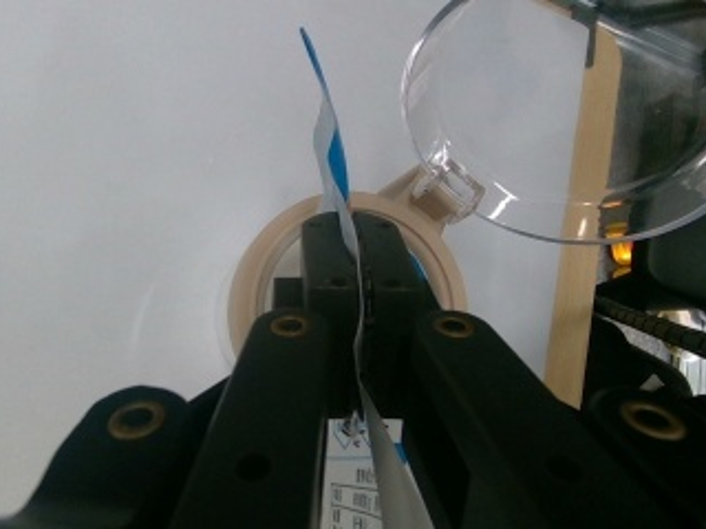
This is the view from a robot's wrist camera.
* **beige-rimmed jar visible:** yes
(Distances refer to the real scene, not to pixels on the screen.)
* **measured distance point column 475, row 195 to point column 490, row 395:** 0.098 m
